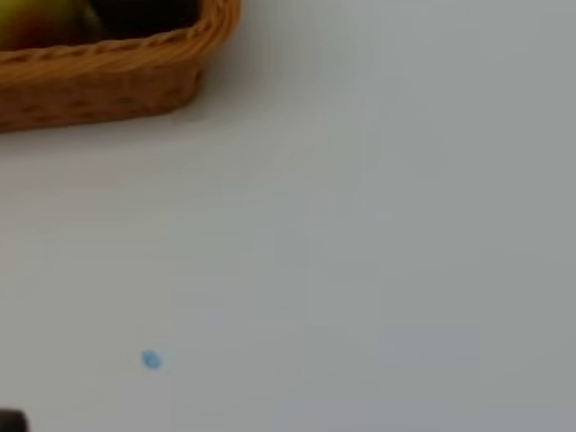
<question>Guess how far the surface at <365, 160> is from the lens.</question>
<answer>20.9 in</answer>
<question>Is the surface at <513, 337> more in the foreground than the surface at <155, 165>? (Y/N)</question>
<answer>Y</answer>
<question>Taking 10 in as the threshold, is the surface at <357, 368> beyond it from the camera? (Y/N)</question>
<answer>Y</answer>
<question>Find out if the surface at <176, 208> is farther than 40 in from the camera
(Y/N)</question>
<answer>N</answer>
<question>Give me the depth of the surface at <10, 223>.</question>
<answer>20.7 in</answer>
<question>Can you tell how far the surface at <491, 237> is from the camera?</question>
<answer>19.1 in</answer>
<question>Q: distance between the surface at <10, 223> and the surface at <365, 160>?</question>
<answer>7.4 in</answer>
